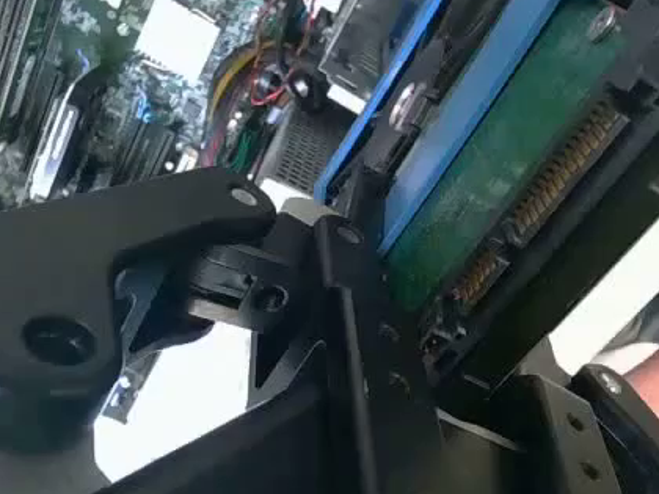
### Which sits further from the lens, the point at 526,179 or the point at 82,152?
The point at 82,152

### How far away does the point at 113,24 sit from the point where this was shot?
42.9 cm

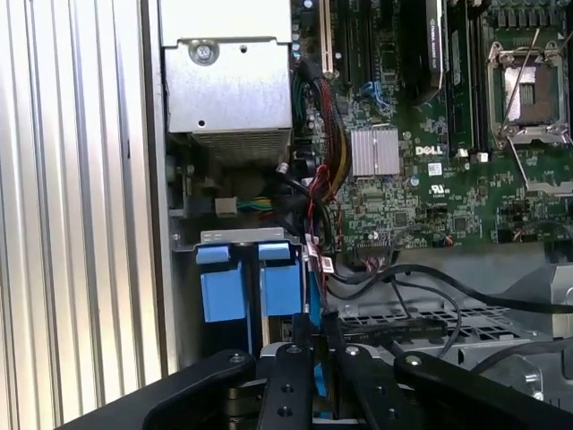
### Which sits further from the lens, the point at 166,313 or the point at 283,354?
The point at 166,313

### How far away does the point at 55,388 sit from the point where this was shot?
32.7 cm

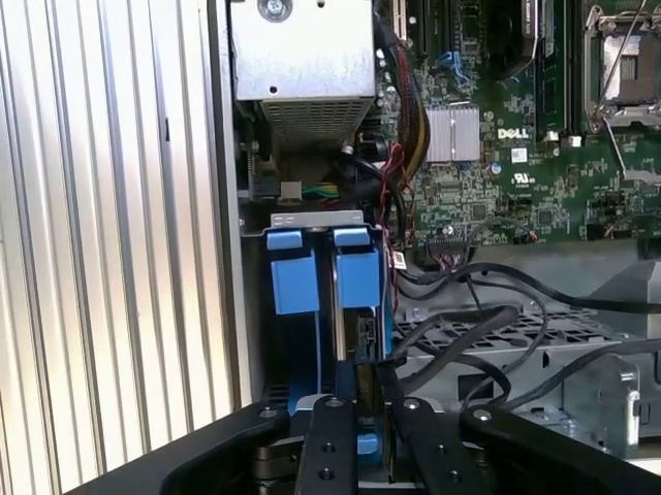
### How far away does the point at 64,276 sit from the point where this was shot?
33.1 cm

